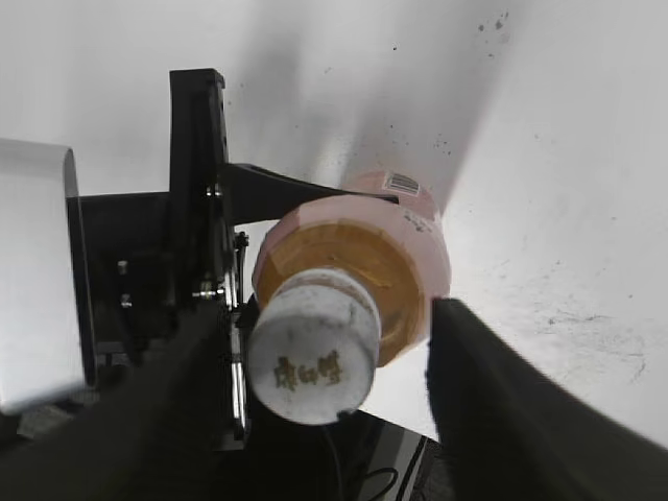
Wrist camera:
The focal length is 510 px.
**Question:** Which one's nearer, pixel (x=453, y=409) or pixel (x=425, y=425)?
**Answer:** pixel (x=453, y=409)

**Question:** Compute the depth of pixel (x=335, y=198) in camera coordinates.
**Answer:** 16.9 centimeters

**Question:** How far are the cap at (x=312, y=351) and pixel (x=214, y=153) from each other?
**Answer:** 12.6 centimeters

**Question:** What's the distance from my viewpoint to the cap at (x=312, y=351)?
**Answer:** 11.1 centimeters

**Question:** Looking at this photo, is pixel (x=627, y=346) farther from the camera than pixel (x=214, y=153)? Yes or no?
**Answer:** yes

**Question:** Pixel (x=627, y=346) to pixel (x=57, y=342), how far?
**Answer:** 31.1 centimeters

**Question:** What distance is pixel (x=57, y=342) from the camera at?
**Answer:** 13.5 centimeters

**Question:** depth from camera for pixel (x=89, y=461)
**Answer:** 6.3 centimeters

